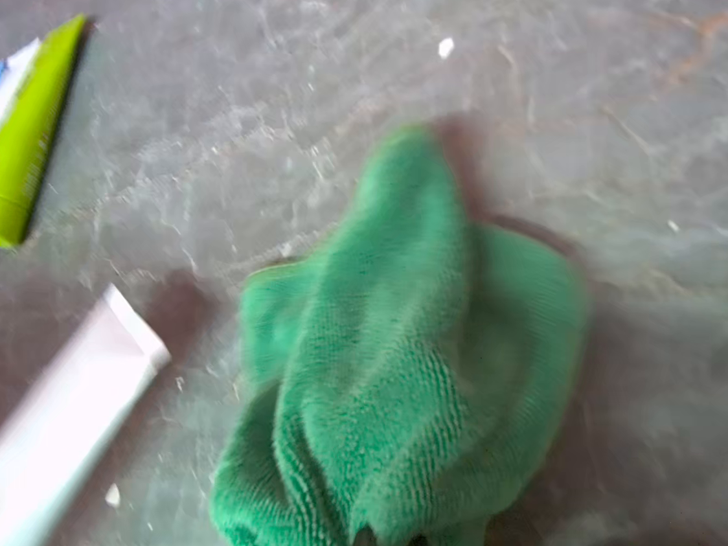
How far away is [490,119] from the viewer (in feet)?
0.561

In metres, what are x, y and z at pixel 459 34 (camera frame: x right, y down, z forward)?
(0.041, -0.092, 0.188)

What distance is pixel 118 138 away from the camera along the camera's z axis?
0.909 feet

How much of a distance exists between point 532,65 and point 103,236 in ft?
0.775

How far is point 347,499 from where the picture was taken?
0.320 feet

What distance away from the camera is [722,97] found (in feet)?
0.448

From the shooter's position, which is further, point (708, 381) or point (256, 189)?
point (256, 189)

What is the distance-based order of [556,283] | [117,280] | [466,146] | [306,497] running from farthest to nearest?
[117,280]
[466,146]
[556,283]
[306,497]

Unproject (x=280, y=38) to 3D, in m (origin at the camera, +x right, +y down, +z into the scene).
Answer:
(-0.042, -0.111, 0.236)

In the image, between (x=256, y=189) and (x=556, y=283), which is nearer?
(x=556, y=283)

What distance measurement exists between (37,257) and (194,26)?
16.2 centimetres

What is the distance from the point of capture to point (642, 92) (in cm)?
14.8

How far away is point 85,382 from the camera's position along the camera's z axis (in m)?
0.186

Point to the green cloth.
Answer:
(405, 367)

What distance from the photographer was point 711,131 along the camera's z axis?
13.5cm

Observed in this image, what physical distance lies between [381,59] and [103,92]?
19.6cm

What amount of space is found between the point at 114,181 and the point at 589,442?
27.3cm

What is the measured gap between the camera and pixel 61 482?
0.174m
